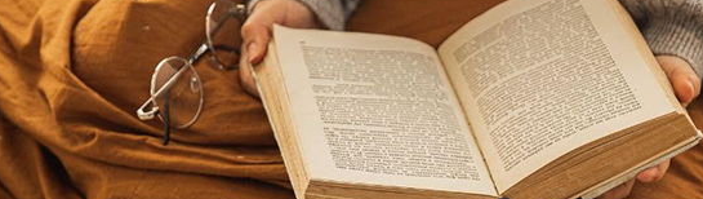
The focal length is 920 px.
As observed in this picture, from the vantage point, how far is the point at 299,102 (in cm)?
85

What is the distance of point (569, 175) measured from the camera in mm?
789

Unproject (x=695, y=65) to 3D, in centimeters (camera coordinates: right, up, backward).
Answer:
(37, 4, -98)

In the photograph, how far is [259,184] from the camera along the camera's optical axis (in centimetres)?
94

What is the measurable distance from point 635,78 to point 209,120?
1.42 ft

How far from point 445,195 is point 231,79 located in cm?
35

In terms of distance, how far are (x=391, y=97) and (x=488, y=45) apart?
135 mm

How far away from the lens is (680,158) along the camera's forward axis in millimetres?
963

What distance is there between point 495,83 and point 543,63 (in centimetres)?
5

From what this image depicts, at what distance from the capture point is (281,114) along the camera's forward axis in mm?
865

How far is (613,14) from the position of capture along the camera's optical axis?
913mm

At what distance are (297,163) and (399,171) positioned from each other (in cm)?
9

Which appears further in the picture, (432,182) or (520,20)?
(520,20)

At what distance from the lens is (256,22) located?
3.37 feet

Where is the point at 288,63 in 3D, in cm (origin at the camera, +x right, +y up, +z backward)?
(-6, 3, -91)

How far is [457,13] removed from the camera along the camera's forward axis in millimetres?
1062

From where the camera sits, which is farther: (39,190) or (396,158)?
(39,190)

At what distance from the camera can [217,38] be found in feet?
3.51

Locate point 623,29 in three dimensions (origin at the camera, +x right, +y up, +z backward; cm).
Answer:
(27, 7, -89)

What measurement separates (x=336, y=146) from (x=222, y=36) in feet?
1.08
